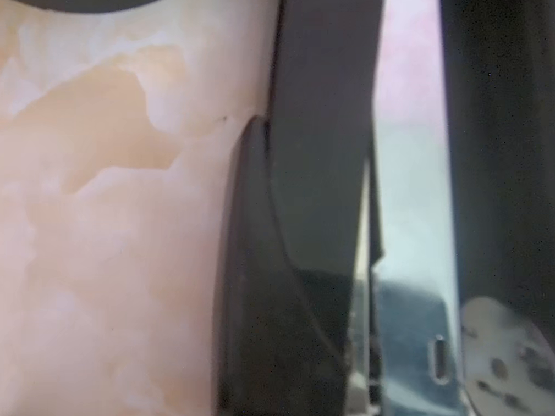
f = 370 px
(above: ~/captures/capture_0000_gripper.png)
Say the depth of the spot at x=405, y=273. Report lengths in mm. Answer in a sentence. Its depth is about 82 mm.
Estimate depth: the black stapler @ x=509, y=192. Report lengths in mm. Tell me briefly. 84 mm.
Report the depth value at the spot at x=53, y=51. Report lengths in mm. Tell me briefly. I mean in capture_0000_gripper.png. Estimated at 86 mm.
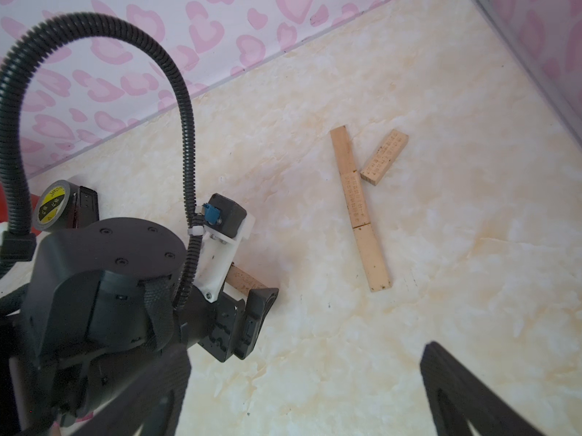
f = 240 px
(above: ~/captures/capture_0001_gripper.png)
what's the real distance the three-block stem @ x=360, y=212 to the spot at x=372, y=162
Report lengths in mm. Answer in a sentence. It's about 68 mm.
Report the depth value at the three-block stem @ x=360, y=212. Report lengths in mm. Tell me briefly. Looks like 315 mm.
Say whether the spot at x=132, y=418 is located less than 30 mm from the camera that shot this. No
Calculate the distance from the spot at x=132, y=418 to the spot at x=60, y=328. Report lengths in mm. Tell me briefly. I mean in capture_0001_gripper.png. Straight line: 107 mm.
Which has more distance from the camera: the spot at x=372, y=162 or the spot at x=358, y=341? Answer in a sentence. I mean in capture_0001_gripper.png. The more distant is the spot at x=372, y=162.
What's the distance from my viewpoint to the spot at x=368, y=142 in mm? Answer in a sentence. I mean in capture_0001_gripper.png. It's roughly 360 mm from the lens.
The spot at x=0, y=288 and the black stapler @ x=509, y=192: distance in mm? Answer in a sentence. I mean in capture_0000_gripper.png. I'd say 113 mm.
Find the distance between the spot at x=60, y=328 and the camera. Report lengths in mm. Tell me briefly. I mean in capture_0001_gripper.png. About 136 mm.
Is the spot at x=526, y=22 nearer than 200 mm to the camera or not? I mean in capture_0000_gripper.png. Yes
